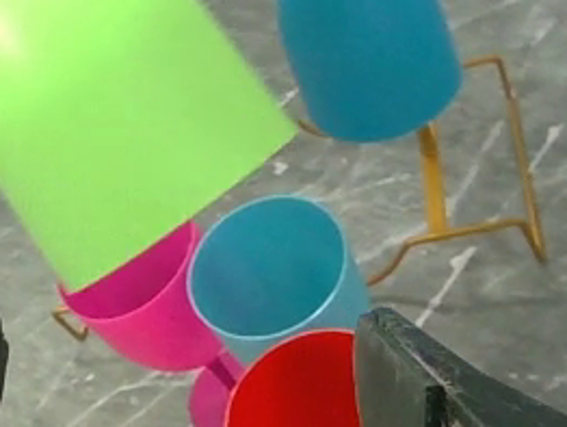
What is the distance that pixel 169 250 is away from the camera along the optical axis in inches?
19.37

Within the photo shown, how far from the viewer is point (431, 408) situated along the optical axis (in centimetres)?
9.9

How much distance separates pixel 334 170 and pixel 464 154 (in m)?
0.10

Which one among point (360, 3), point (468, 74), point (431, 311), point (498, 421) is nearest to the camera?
point (498, 421)

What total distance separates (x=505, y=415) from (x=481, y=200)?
1.704 feet

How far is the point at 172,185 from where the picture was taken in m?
0.21

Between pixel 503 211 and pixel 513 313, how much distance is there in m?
0.08

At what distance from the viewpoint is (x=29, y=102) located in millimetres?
211

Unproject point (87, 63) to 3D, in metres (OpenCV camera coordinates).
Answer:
(-0.049, -0.037, 0.210)

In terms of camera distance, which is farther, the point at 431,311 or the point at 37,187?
the point at 431,311

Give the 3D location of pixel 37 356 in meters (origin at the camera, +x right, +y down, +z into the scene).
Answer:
(-0.192, 0.112, 0.652)

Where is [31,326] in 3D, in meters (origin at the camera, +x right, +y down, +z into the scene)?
(-0.205, 0.091, 0.676)

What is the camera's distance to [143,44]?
214 millimetres

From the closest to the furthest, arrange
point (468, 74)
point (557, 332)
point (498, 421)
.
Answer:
point (498, 421) < point (557, 332) < point (468, 74)

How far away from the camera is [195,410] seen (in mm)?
568

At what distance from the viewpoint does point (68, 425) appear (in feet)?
1.97

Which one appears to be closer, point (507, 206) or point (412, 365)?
point (412, 365)

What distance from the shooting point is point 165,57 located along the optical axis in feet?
0.71

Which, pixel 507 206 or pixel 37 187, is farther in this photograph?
pixel 507 206

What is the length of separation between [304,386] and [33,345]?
13.26 inches

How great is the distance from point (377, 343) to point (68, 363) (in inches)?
21.53

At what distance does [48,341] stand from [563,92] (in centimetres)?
43.1

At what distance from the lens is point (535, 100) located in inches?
25.15
